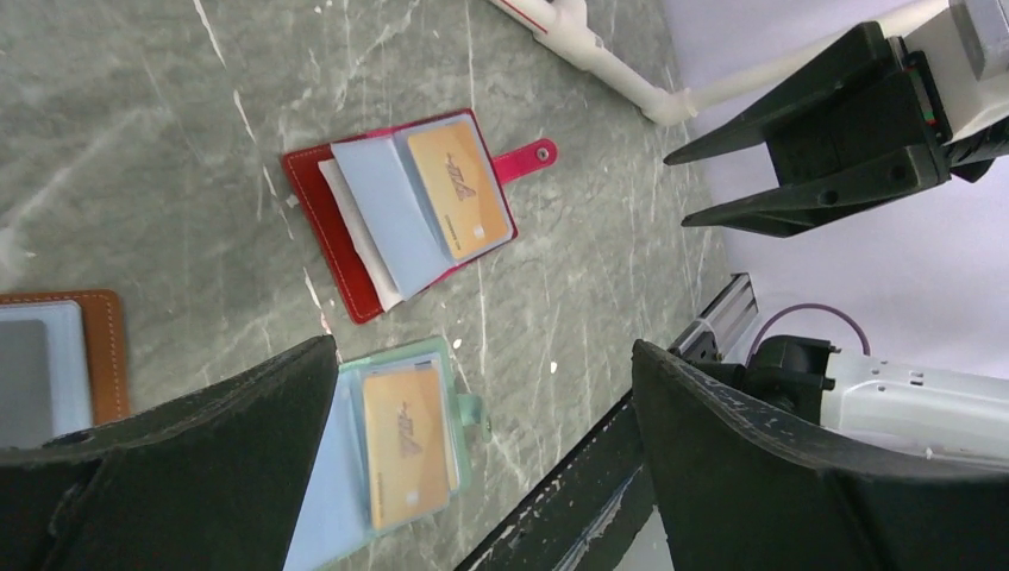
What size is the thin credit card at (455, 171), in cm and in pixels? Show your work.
Physical size ≈ 8.9 cm
Opposite edges: (438, 126), (486, 249)
Size in pixels = √((486 − 438)² + (249 − 126)²) = 132 px
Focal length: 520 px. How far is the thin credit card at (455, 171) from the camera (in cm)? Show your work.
Depth = focal length × physical size ÷ size in pixels = 520 × 8.9 ÷ 132 = 35.1 cm
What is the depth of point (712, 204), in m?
0.717
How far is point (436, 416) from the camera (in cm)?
32.8
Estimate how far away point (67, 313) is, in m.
0.204
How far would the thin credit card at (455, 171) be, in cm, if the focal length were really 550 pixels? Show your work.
Depth = focal length × physical size ÷ size in pixels = 550 × 8.9 ÷ 132 = 37.1 cm
